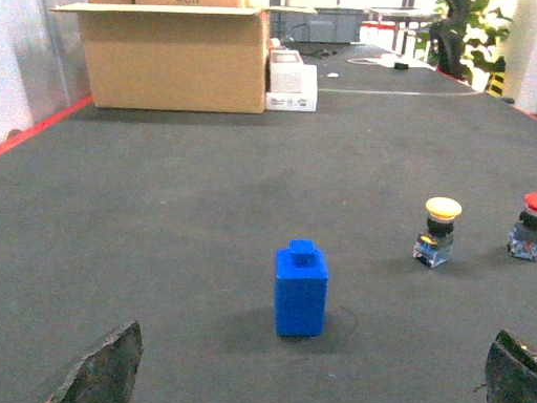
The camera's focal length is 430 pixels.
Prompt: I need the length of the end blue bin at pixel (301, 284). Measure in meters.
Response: About 0.09 m

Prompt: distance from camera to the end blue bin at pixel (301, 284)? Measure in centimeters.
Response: About 38 cm

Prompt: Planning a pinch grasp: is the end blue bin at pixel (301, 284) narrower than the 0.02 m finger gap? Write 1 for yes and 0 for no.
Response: 0

